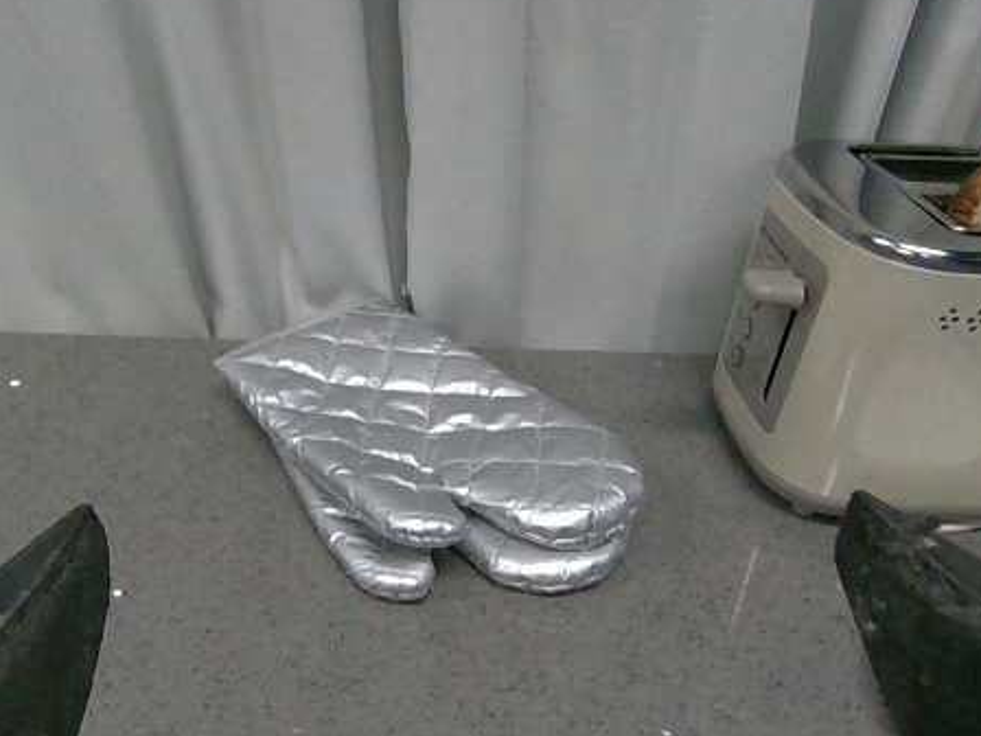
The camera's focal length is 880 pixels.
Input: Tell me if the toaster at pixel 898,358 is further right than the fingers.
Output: yep
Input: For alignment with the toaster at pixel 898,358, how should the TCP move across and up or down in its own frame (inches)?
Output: right 10.3 in; down 6.1 in
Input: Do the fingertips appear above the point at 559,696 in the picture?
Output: yep
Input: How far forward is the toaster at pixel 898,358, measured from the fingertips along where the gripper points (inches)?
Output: 12.4 in
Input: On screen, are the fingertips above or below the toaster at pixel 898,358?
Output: below
